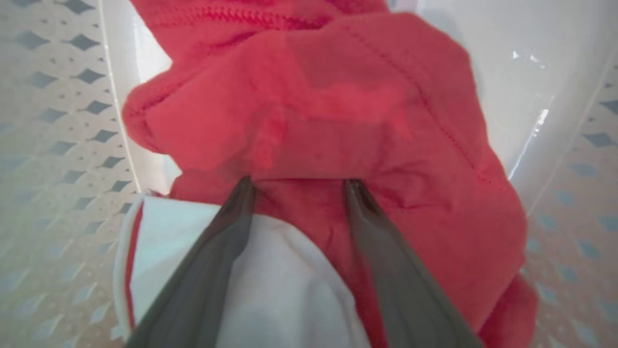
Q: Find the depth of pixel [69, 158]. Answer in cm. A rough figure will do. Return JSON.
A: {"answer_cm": 10}
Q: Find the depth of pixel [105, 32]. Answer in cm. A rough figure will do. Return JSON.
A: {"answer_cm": 10}
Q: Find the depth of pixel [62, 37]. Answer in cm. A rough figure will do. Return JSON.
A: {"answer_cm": 9}
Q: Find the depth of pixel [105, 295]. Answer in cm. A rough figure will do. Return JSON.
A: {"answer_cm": 11}
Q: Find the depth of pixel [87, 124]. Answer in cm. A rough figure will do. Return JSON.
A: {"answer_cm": 10}
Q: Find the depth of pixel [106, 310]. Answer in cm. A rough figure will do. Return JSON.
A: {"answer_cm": 11}
